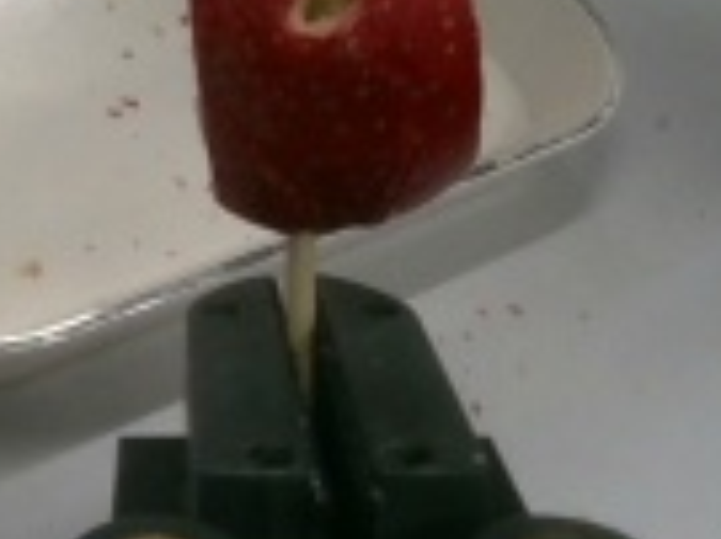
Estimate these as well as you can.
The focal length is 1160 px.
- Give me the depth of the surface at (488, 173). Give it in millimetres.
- 175mm
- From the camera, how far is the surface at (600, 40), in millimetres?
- 209mm
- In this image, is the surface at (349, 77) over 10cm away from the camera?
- no
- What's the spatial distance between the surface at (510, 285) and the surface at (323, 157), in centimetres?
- 11.3cm
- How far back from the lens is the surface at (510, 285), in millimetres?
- 189mm
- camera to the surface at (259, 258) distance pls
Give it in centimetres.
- 15.9cm
